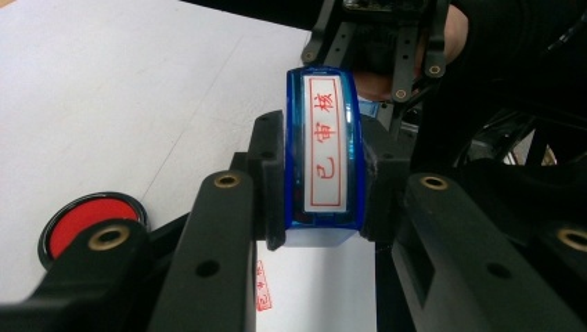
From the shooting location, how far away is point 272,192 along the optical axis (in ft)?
0.285

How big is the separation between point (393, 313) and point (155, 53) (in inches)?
15.86

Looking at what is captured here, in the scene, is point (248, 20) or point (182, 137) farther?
point (248, 20)

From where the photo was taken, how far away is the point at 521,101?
35.1 centimetres

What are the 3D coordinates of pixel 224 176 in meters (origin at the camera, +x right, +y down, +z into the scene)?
(-0.018, 0.003, 0.081)

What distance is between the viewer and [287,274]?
228mm

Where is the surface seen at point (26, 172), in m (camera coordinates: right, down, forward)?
(-0.226, 0.006, 0.253)

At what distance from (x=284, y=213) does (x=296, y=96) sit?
4.0 cm

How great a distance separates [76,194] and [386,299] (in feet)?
0.867

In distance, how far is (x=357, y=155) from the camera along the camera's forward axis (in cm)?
9.5

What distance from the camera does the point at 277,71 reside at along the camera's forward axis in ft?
1.319

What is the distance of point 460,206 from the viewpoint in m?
0.069

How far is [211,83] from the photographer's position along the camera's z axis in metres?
0.367

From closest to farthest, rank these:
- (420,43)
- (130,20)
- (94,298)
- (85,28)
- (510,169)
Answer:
(94,298)
(420,43)
(510,169)
(85,28)
(130,20)

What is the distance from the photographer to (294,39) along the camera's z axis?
46.1cm

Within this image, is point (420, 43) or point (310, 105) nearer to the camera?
point (310, 105)

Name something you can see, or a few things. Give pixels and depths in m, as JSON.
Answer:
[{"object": "blue stamp", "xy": [323, 159], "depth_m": 0.093}]

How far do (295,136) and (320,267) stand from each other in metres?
0.168
